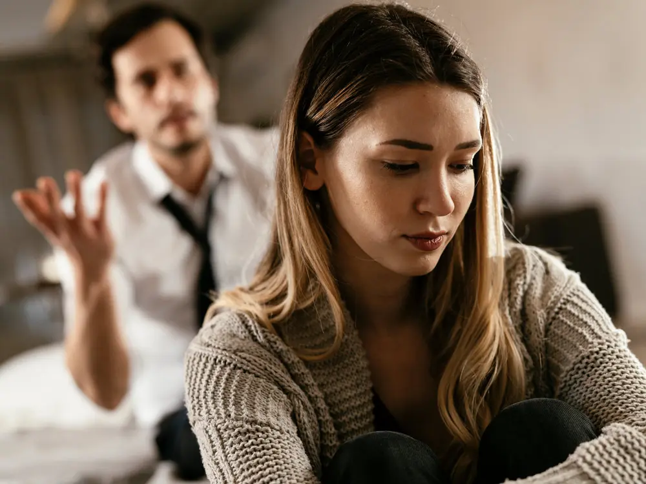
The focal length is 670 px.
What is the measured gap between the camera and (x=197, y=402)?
2.68ft

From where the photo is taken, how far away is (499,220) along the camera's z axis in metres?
0.93

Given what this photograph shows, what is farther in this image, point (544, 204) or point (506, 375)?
point (544, 204)

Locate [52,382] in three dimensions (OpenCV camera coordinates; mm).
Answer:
(-850, 441, 2111)

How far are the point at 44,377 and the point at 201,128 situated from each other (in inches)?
41.9

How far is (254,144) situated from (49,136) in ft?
11.7

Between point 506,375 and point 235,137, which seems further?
point 235,137

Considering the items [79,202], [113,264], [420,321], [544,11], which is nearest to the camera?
[420,321]

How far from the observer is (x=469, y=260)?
3.11ft

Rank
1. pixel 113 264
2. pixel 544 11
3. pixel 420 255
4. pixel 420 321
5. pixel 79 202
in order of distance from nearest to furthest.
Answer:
pixel 420 255
pixel 420 321
pixel 79 202
pixel 113 264
pixel 544 11

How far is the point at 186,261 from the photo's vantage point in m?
1.56

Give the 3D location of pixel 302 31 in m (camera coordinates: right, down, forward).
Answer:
(-0.11, -1.12, 3.57)

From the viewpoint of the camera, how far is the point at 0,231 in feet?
15.1

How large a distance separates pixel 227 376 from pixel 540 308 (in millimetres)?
437

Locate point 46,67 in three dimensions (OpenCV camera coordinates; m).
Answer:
(-1.95, -1.24, 4.76)

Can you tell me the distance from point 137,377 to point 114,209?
1.33 feet

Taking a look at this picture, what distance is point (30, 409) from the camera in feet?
6.40

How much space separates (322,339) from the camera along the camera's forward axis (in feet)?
2.96

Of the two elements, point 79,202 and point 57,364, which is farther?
point 57,364

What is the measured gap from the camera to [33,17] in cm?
367

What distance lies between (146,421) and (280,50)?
9.26 ft

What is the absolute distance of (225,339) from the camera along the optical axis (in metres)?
0.85

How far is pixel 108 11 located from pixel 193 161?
8.02 ft
